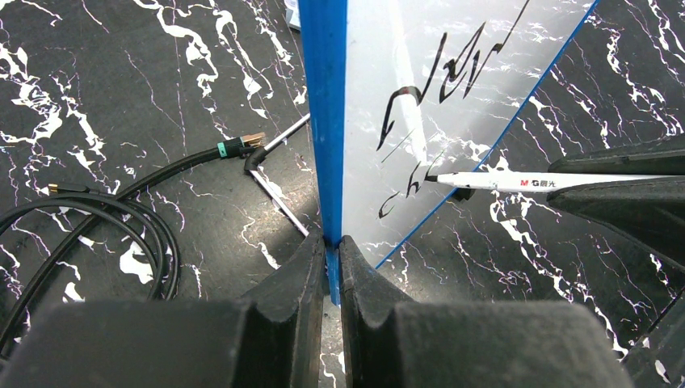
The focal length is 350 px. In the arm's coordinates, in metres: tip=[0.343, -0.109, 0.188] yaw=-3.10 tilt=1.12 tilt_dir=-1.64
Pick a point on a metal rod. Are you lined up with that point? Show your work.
Metal rod: at (255, 174)
Where the gripper would land if lowered straight down: (330, 239)
Offset right in the picture ~ -0.032 m
Offset up in the picture ~ 0.075 m
Picture right, in the arm's axes = (cos(yaw), sin(yaw)) = (cos(-3.10), sin(-3.10)) = (-0.999, -0.042)
Picture up, in the arm's axes = (-sin(yaw), cos(yaw)) = (0.042, -0.999)
Move = offset right * picture right + offset up * picture up = -0.032 * (-0.999, -0.042) + 0.075 * (0.042, -0.999) = (0.035, -0.074) m
New position = tip + move = (0.343, -0.109) + (0.035, -0.074) = (0.378, -0.183) m
Length of the move = sqrt(0.035**2 + (-0.074)**2) = 0.082 m
Lined up (within 0.02 m)? 0.082 >= 0.02, so no
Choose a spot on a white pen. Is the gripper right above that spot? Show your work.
White pen: at (502, 181)
Where the gripper would land if lowered straight down: (330, 239)
Offset right in the picture ~ 0.085 m
Offset up in the picture ~ 0.030 m
Picture right, in the arm's axes = (cos(yaw), sin(yaw)) = (cos(-3.10), sin(-3.10)) = (-0.999, -0.042)
Picture up, in the arm's axes = (-sin(yaw), cos(yaw)) = (0.042, -0.999)
Move = offset right * picture right + offset up * picture up = 0.085 * (-0.999, -0.042) + 0.030 * (0.042, -0.999) = (-0.084, -0.034) m
New position = tip + move = (0.343, -0.109) + (-0.084, -0.034) = (0.259, -0.143) m
Length of the move = sqrt((-0.084)**2 + (-0.034)**2) = 0.091 m
Lined up (within 0.02 m)? 0.091 >= 0.02, so no
